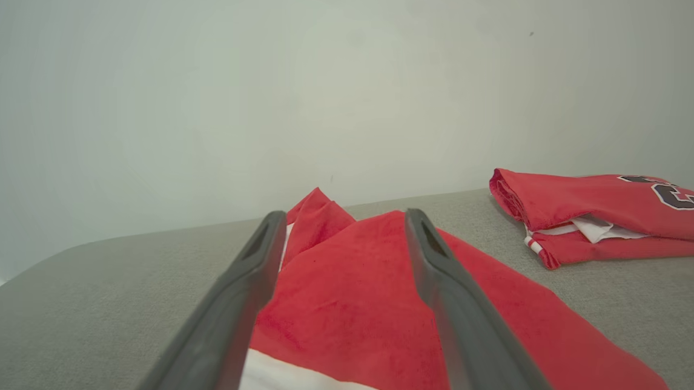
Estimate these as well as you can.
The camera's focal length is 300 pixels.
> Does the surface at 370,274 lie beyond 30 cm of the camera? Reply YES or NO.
NO
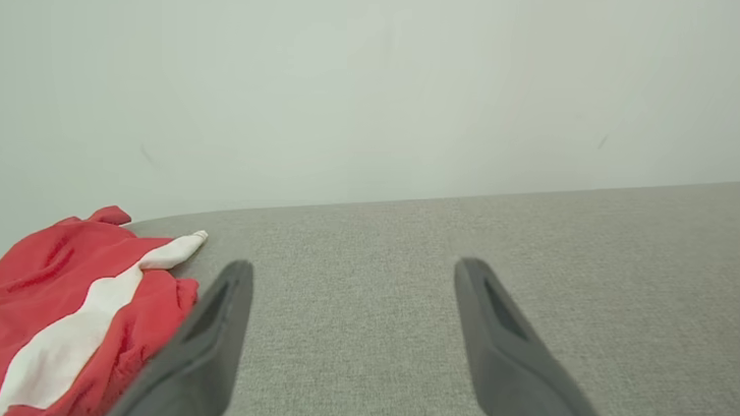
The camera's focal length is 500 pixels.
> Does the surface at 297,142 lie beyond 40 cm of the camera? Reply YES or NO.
YES
